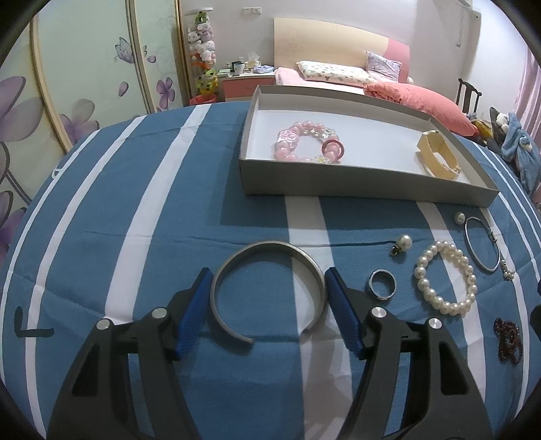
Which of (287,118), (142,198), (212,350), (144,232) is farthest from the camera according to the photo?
(287,118)

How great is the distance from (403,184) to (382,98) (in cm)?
127.8

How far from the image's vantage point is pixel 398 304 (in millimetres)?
109

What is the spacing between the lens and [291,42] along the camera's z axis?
1.39 metres

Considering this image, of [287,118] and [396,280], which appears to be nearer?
[396,280]

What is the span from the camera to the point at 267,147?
208 mm

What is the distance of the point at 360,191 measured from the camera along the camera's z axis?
158mm

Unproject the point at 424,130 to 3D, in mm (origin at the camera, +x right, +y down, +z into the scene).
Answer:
(282, -165, 275)

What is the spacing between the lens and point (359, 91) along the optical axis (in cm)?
126.6

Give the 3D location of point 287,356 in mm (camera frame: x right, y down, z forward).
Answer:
(10, 73, 95)

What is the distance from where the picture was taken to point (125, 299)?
0.11m

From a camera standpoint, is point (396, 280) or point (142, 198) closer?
point (396, 280)

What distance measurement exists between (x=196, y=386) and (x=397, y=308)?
13.0 cm

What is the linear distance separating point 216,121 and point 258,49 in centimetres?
192.6

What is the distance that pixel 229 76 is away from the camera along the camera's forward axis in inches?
56.99

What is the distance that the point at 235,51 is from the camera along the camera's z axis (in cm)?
147.7

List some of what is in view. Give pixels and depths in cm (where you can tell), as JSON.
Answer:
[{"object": "cream watch", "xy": [438, 156]}, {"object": "open silver cuff", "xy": [269, 249], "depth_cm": 13.4}]

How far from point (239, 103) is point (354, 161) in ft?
0.70
